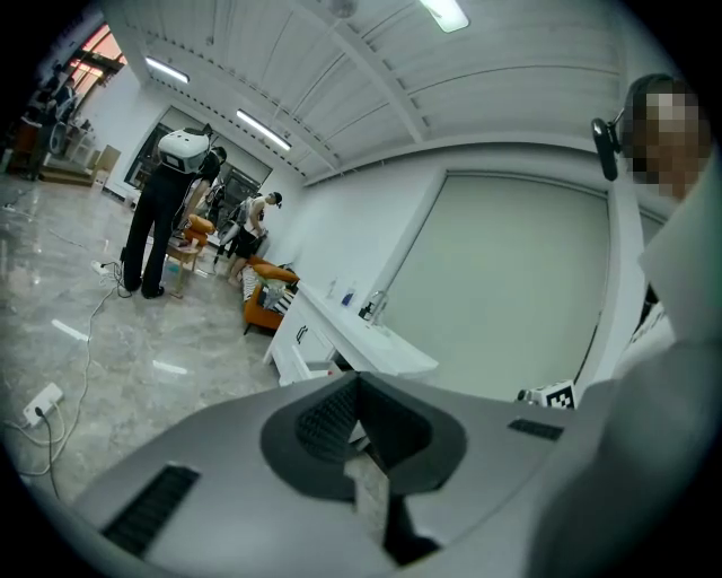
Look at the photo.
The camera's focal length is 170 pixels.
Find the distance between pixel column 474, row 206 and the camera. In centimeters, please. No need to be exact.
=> 127 centimeters
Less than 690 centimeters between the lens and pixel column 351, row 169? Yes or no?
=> Yes
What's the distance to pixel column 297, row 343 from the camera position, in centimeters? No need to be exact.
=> 108 centimeters
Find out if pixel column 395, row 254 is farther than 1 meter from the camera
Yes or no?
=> Yes
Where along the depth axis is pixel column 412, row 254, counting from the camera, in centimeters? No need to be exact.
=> 154 centimeters
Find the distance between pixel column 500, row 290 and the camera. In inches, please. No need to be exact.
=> 38 inches
